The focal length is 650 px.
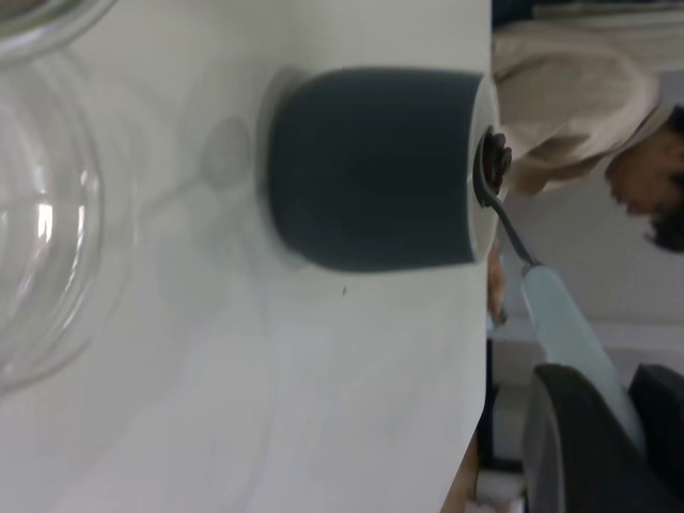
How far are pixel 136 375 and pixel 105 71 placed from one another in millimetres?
95

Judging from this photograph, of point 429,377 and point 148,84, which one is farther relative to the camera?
point 429,377

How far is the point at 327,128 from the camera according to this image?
0.276m

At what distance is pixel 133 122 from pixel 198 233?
0.049m

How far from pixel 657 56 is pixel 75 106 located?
1233mm

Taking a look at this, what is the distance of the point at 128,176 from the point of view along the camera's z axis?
0.207 m

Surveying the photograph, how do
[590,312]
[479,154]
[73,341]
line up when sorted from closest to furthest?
[73,341]
[479,154]
[590,312]

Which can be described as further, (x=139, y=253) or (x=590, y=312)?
(x=590, y=312)

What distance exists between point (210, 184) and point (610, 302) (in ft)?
4.787

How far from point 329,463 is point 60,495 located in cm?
20.1

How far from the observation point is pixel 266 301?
0.291m

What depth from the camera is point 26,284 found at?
172mm

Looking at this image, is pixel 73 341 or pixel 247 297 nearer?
pixel 73 341

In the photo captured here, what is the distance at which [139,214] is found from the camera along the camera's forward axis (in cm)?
21.2

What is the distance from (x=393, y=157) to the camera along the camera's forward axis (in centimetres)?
26.6

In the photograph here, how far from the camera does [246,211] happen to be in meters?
0.273

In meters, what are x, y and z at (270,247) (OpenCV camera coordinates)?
(-0.035, -0.008, 0.294)

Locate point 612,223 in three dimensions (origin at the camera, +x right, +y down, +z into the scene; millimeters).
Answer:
(587, -90, 1471)

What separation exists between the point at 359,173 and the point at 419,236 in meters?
0.036

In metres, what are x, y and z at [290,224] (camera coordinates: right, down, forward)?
(-0.027, -0.018, 0.295)

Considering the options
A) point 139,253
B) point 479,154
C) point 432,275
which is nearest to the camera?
point 139,253

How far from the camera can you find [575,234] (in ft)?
4.937

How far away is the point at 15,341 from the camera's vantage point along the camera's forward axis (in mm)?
169
